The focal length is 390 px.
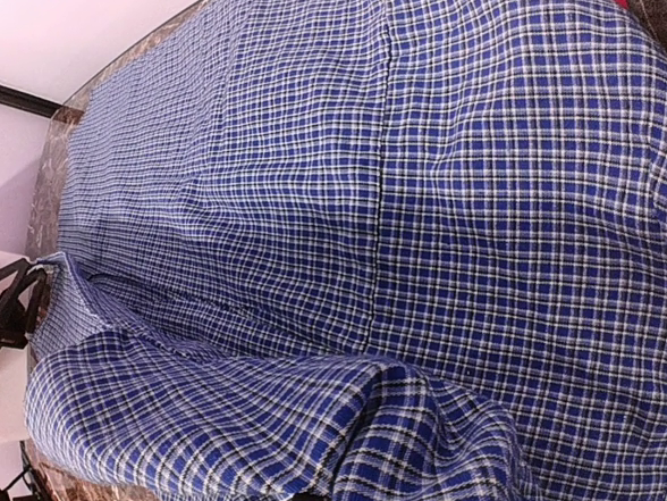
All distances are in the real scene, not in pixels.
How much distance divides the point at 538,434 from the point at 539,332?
40 millimetres

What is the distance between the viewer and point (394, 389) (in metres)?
0.11

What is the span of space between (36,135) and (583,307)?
0.91 meters

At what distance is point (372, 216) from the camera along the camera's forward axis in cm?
17.2

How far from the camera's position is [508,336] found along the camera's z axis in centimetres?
13.8

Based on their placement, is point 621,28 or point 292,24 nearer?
point 621,28

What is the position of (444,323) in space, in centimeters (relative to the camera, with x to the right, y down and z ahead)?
(4.6, 3.0, 15.6)

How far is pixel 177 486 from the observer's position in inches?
4.35

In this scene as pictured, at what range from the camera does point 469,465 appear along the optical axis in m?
0.09

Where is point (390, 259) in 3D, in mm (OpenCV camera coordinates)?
(25, 4, 169)

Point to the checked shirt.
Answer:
[436, 416]

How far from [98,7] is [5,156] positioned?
0.45 metres

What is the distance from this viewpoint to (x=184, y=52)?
11.37 inches

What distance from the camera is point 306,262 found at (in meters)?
0.20

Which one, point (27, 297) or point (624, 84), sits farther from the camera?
point (27, 297)

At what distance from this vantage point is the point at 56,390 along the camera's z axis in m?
0.13

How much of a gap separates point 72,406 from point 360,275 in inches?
5.61

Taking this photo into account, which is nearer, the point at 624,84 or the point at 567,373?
the point at 624,84
